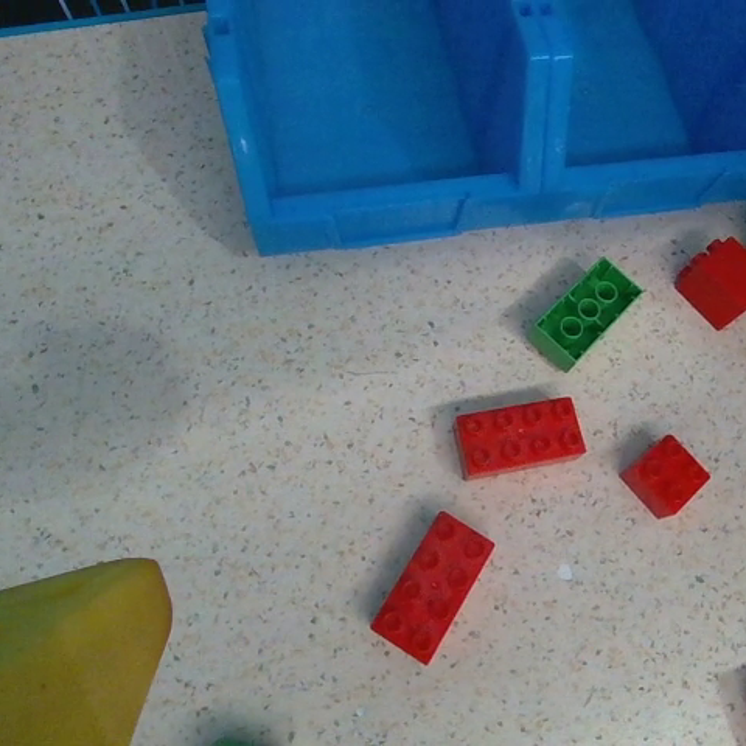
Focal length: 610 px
If this photo were flipped upside down, would the red lego located at (414, 620) appear below the green lego located at (600, 299)?

no

To set a sponge in the same half of the image as the green lego located at (600, 299), should the robot put it in the left or right half?

right

If the red lego located at (414, 620) and the green lego located at (600, 299) exchange spots in this image, where does the red lego located at (414, 620) sit relative to the green lego located at (600, 299), right or left?

right

Starting a slow upward pan at the bottom of the picture, which would a viewer see before the other: the red lego located at (414, 620) or the green lego located at (600, 299)?

the red lego

